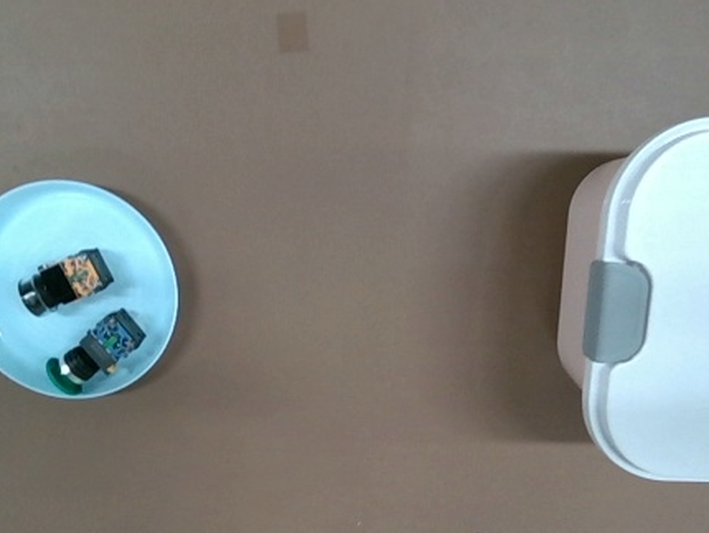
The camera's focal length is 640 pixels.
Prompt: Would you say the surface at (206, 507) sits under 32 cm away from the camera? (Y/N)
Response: N.

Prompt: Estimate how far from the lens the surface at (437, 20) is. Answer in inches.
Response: 20.4 in.

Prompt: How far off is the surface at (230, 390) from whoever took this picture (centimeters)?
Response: 55.8 cm.

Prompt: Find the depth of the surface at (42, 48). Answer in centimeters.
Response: 50.9 cm.

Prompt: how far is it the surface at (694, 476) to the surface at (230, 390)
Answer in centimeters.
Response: 36.3 cm.

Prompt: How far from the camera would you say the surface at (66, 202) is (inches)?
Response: 20.6 in.

